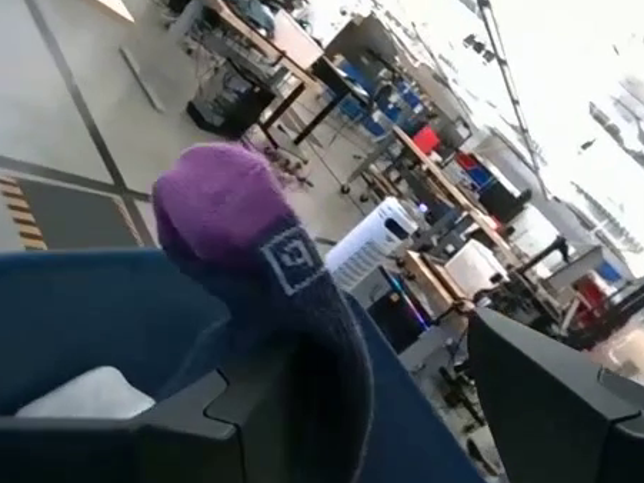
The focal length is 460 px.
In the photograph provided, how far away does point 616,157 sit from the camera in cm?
428.3

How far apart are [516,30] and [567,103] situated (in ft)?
2.91

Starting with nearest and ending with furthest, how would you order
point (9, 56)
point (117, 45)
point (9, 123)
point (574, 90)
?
point (9, 123), point (9, 56), point (117, 45), point (574, 90)

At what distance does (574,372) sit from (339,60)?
4490 millimetres

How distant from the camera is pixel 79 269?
22.0 cm

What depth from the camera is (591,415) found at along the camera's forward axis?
5.8cm

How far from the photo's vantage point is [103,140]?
2.41 meters

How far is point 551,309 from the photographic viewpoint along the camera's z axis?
9.343 feet

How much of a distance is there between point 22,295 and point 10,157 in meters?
1.97

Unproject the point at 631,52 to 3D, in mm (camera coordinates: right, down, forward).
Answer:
(2745, -1677, 3956)

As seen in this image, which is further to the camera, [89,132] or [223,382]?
[89,132]

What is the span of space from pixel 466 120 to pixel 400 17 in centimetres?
125.6

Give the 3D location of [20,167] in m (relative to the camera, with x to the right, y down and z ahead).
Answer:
(-1.156, -0.282, 1.819)

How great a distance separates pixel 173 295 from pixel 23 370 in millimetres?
86

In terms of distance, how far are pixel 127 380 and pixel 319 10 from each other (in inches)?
169.65

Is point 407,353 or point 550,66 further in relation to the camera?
point 550,66

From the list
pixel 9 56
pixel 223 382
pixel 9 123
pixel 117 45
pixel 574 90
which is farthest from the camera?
pixel 574 90

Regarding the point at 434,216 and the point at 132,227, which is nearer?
the point at 132,227

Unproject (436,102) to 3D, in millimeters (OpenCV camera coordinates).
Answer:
(1221, -1484, 4894)

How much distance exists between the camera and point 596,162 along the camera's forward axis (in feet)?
14.34

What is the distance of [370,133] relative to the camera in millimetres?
5192

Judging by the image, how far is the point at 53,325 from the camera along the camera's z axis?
0.23m

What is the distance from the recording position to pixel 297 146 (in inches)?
190.12
